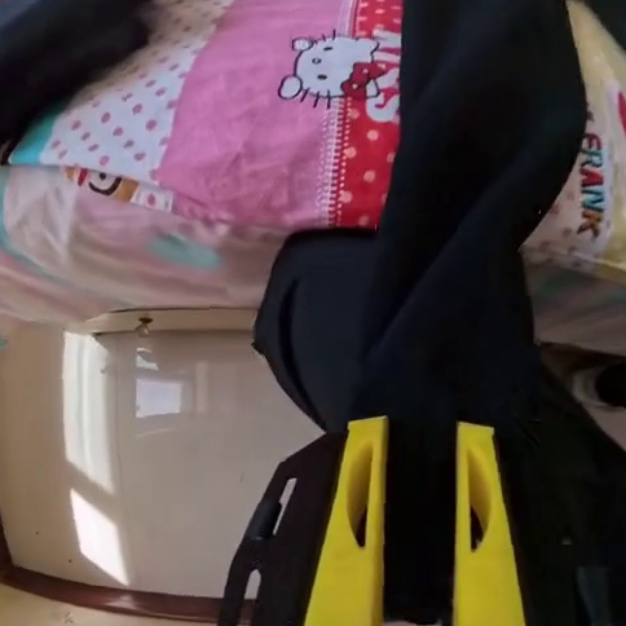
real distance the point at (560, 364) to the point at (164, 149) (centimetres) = 84
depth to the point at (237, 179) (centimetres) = 25
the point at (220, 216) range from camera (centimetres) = 29
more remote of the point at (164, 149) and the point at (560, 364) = point at (560, 364)
